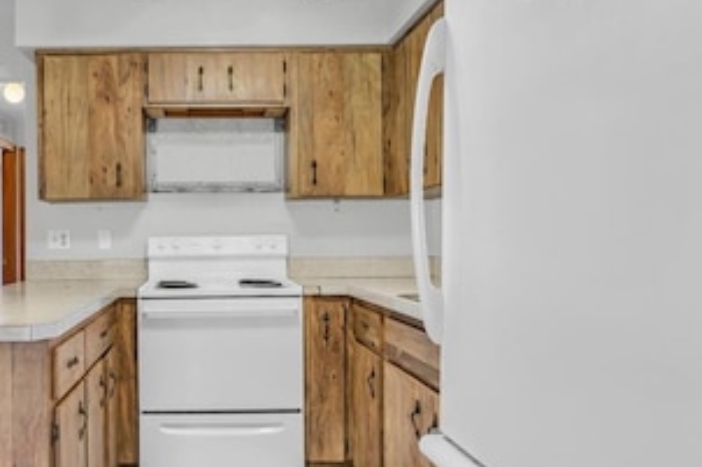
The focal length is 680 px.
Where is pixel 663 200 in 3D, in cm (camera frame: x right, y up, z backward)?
(25, 3, -64)

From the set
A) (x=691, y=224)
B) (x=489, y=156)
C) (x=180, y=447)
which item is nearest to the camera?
(x=691, y=224)

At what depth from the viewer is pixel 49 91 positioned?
3199 mm

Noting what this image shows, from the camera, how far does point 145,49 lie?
3.32 m

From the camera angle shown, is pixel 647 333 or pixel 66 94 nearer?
pixel 647 333

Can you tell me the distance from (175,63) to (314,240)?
1217mm

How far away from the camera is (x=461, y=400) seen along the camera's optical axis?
42.1 inches

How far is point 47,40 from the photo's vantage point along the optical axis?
317 centimetres

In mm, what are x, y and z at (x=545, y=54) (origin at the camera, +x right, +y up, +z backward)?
(203, 198, -815)

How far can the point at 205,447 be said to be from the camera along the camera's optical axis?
9.79 feet

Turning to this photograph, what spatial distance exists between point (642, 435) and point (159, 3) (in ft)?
10.5

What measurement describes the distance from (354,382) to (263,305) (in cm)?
55

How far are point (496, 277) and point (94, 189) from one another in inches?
110

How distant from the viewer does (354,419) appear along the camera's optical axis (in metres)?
3.16

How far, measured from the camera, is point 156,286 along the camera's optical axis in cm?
327

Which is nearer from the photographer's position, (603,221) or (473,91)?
(603,221)

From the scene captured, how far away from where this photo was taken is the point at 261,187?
3.69 m

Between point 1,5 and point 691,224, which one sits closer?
point 691,224

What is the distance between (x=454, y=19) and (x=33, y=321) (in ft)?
4.01

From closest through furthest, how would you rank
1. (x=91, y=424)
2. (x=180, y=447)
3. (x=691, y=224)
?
(x=691, y=224)
(x=91, y=424)
(x=180, y=447)

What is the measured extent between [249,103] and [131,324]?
1.27 metres

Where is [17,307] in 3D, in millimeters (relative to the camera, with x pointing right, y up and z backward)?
(-1040, -233, -1941)

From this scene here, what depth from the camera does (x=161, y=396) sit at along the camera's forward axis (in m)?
2.96
